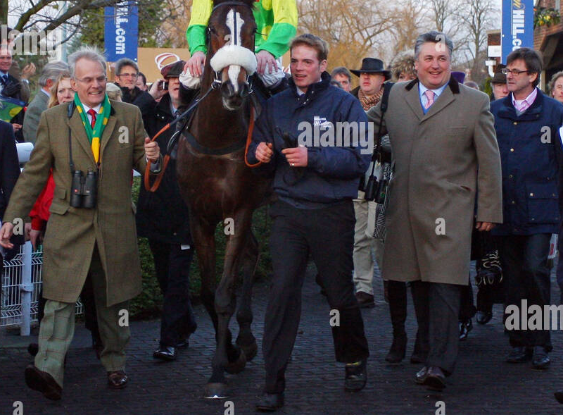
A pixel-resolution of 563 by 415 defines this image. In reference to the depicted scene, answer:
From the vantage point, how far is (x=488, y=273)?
25.6ft

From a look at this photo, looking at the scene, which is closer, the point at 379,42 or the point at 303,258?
the point at 303,258

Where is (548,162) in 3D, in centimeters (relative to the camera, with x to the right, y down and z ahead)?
(193, -32, 741)

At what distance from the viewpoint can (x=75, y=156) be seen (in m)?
6.42

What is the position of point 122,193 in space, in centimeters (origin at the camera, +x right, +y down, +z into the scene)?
(-100, -9, 660)

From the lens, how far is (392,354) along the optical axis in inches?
292

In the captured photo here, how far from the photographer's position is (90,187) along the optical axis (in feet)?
20.8

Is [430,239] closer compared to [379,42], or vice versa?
[430,239]

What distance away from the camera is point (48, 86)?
29.4 feet

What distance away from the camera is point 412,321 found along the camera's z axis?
29.4 feet

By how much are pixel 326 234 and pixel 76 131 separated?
65.9 inches

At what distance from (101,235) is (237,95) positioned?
1260mm

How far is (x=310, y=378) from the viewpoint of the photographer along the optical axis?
6.87 m

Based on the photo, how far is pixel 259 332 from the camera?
27.4 ft

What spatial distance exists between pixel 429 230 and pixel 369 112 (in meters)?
1.05

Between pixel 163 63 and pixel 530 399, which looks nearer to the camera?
pixel 530 399

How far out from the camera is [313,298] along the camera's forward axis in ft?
34.0

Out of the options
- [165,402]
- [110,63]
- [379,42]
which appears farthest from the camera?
[379,42]

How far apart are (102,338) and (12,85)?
4.33 meters

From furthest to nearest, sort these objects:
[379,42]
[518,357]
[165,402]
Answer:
[379,42] > [518,357] > [165,402]

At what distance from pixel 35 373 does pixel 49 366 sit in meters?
0.11

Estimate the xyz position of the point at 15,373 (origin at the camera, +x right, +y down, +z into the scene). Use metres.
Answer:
(-1.76, 1.10, 7.03)

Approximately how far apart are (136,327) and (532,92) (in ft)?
12.3
